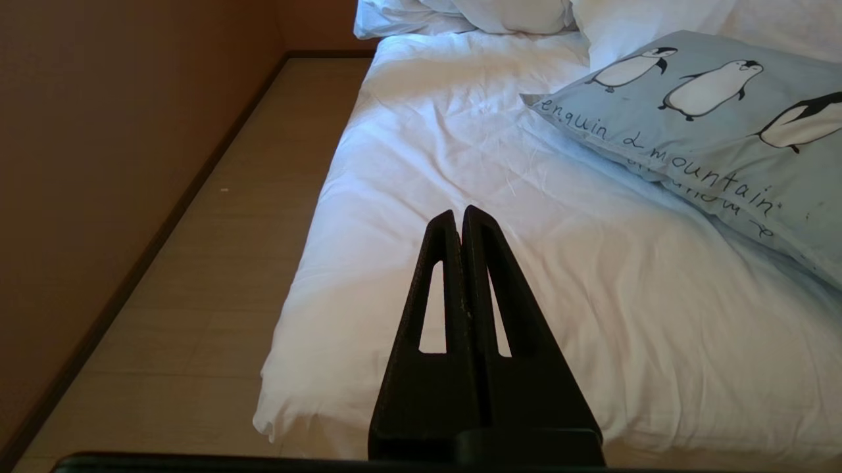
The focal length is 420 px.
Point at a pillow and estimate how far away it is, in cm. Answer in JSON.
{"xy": [710, 131], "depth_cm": 51.6}
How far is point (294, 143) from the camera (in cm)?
183.1
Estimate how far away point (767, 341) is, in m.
0.436
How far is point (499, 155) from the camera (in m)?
0.684
